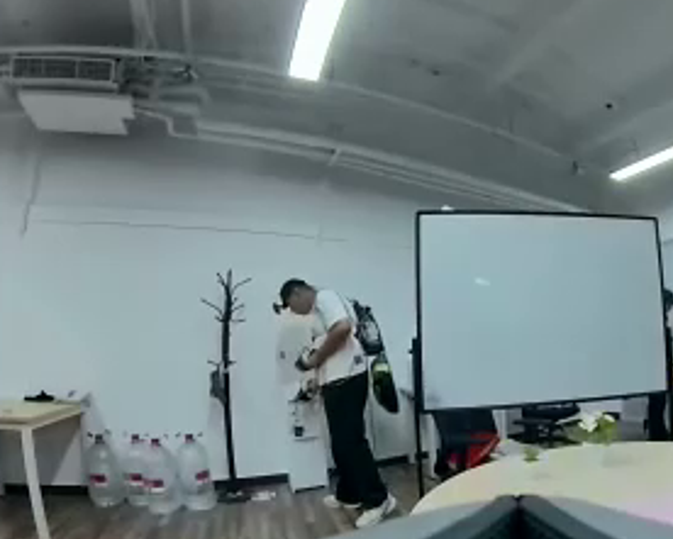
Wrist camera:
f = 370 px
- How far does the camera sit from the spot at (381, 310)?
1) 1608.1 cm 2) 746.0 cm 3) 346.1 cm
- 3) 346.1 cm
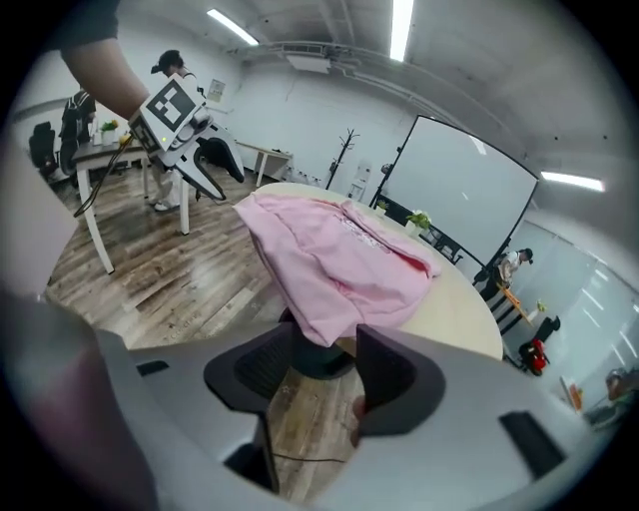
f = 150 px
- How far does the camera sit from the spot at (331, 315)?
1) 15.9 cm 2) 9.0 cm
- 1) 15.9 cm
